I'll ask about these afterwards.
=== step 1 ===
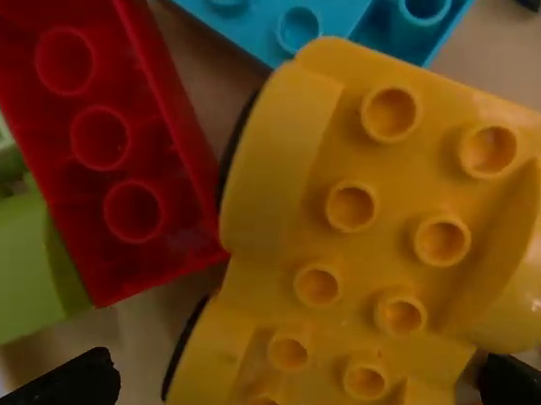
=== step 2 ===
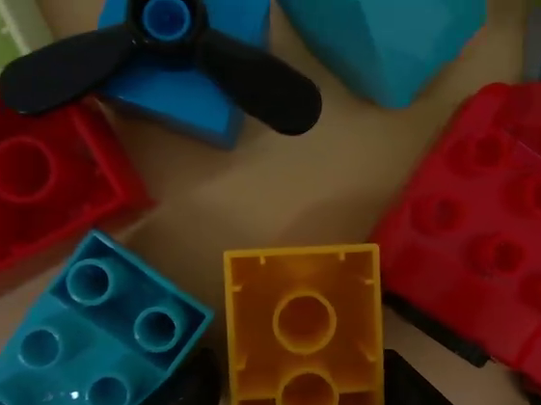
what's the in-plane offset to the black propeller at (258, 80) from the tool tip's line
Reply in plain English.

In its own frame, the gripper should go toward the black propeller at (258, 80) by 8 mm left and 67 mm up.

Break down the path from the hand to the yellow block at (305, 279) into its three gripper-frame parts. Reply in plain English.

Expressed in the hand's own frame, the displacement to the yellow block at (305, 279) is 2 mm right, 28 mm up and 0 mm back.

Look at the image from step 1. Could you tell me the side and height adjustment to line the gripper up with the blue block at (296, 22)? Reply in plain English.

The planar move that aligns the end effector with the blue block at (296, 22) is 0 mm left and 78 mm up.

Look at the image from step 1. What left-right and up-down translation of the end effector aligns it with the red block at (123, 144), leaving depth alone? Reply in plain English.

The lateral and vertical move bringing the gripper in line with the red block at (123, 144) is 37 mm left and 55 mm up.

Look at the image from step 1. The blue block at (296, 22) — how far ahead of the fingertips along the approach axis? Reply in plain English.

The gripper's remaining advance to be level with the blue block at (296, 22) is 12 mm.

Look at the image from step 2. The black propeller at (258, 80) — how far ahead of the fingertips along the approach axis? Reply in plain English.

Looking down the gripper's axis, the fingertips are behind the black propeller at (258, 80) by 11 mm.

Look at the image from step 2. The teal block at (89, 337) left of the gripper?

Yes.

